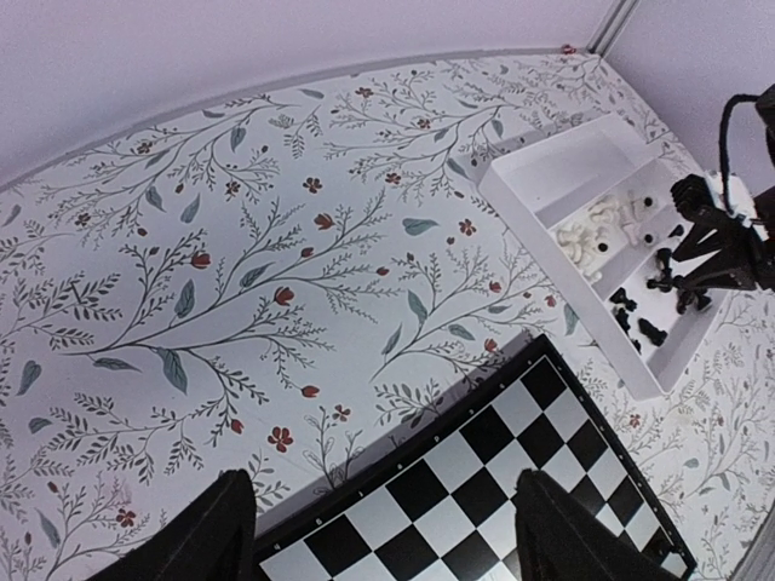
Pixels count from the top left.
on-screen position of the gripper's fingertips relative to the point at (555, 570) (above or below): Above.
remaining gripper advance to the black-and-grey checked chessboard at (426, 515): 0.089 metres.
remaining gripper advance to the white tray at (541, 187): 0.344 metres.
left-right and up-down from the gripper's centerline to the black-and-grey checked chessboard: Right 0.027 metres and down 0.150 metres.
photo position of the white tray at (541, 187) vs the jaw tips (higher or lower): Higher.
